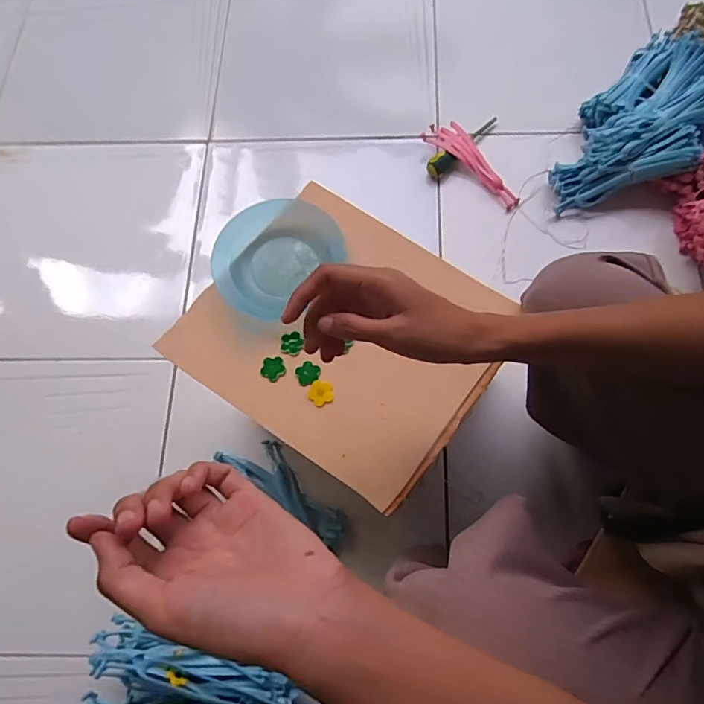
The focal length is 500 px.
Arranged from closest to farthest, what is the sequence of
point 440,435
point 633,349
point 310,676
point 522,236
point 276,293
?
point 310,676 < point 633,349 < point 440,435 < point 276,293 < point 522,236

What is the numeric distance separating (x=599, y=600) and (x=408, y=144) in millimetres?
724

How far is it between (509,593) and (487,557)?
0.027m

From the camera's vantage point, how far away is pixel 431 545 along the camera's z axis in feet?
2.092

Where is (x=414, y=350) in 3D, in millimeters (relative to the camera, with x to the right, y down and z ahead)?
(41, -1, 318)

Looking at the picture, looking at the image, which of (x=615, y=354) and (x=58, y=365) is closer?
(x=615, y=354)

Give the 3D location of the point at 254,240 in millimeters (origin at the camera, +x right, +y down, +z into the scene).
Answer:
(-96, -111, 515)

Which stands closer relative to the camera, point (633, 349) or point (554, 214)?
point (633, 349)

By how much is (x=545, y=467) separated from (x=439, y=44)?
1.007m

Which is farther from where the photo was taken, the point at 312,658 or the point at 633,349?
the point at 633,349

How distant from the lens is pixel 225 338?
19.22 inches

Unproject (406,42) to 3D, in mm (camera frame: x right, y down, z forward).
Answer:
(131, -715, 1181)

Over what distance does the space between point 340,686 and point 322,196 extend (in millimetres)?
455

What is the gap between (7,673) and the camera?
25.70 inches

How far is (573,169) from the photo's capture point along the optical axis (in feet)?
2.445

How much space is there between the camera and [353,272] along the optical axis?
32.2cm

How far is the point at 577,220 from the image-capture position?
2.492ft

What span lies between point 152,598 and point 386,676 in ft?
0.344

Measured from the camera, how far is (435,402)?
0.456m

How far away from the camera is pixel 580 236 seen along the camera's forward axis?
75.0cm

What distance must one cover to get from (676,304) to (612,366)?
0.061m

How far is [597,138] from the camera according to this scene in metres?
0.730

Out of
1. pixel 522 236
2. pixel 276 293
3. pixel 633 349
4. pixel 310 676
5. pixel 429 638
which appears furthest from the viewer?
pixel 522 236
